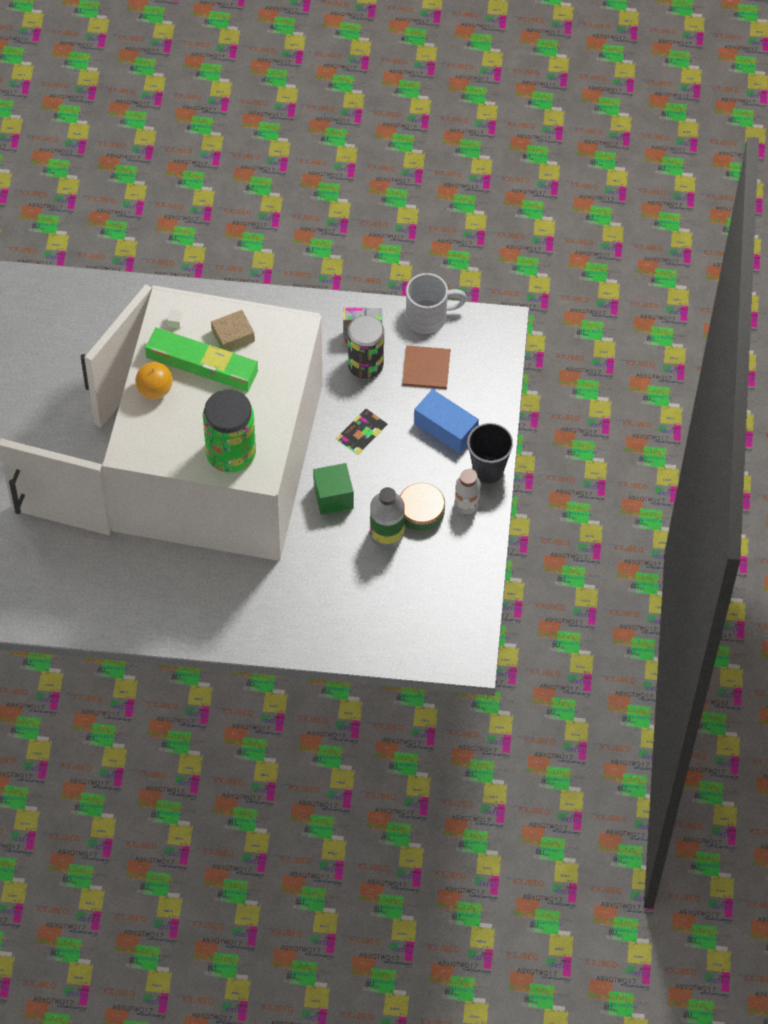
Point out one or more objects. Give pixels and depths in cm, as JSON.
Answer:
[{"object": "block", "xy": [445, 420], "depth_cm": 515.4}]

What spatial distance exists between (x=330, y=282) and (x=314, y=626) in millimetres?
1616

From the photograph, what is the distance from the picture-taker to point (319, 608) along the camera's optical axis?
5022mm

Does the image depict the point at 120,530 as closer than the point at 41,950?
Yes

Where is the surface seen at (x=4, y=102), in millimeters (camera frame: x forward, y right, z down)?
(6690, -887, -957)

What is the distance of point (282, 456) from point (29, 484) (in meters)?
0.46

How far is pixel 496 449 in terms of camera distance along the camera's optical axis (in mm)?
5150

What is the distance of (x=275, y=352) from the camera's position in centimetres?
500.7

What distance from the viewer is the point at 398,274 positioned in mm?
6464

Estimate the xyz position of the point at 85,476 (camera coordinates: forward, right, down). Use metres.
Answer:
(4.918, -0.513, -0.061)

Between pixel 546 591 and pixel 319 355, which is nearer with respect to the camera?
pixel 319 355

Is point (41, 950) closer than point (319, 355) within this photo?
No

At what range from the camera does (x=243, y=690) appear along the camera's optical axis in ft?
19.53

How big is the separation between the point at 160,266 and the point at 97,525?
1518 mm

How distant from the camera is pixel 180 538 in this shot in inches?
199.45

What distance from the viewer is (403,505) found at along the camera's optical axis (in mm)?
5009

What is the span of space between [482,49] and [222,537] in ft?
7.05

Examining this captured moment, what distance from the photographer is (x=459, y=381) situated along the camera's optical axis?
5254mm
